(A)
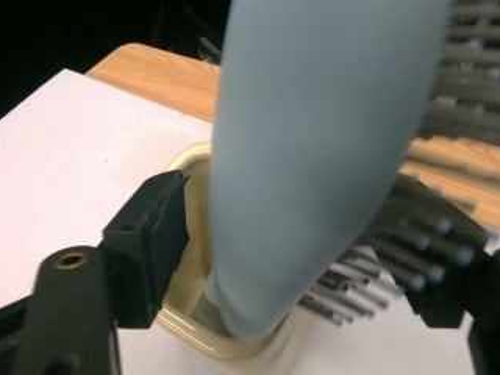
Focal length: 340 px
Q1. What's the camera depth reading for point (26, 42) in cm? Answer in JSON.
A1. {"value_cm": 96.0}

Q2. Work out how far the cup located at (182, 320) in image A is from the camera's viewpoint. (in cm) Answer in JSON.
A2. {"value_cm": 12.0}

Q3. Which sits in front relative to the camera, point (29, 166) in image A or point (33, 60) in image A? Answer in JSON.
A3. {"value": "point (29, 166) in image A"}

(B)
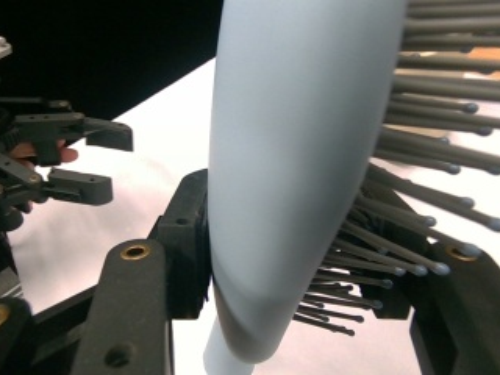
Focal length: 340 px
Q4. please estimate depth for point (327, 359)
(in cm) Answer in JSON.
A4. {"value_cm": 21.7}

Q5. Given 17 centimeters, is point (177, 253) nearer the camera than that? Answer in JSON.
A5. {"value": true}

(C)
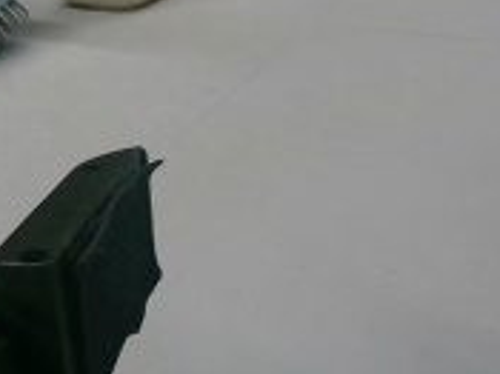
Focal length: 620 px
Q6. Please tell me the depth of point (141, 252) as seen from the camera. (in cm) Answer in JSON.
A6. {"value_cm": 9.5}

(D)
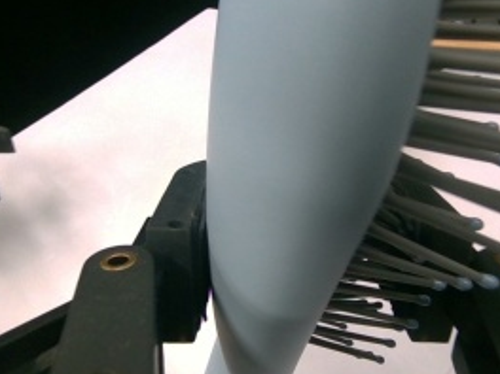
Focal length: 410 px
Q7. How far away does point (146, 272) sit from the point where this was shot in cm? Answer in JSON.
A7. {"value_cm": 7.0}

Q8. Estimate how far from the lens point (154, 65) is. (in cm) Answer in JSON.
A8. {"value_cm": 54.7}

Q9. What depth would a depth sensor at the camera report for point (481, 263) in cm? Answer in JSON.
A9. {"value_cm": 7.1}

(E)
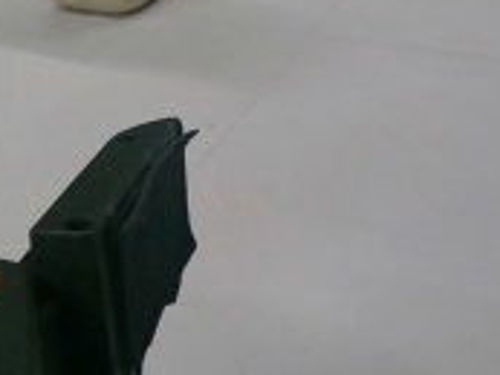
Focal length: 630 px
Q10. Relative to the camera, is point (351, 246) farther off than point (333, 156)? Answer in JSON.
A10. {"value": false}

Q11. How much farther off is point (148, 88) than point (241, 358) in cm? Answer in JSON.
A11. {"value_cm": 12.8}

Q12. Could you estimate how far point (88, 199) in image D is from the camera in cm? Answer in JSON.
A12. {"value_cm": 39.5}

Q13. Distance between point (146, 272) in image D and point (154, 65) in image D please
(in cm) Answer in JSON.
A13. {"value_cm": 52.0}

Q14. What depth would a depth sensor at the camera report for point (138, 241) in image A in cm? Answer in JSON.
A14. {"value_cm": 7.4}

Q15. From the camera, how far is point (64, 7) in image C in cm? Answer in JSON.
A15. {"value_cm": 43.4}

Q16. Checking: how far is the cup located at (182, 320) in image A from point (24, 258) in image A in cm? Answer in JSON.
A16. {"value_cm": 21.8}

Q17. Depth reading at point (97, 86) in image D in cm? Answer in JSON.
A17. {"value_cm": 54.8}

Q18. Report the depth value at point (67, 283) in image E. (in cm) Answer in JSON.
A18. {"value_cm": 7.5}

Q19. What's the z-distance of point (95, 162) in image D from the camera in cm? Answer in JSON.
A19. {"value_cm": 43.1}

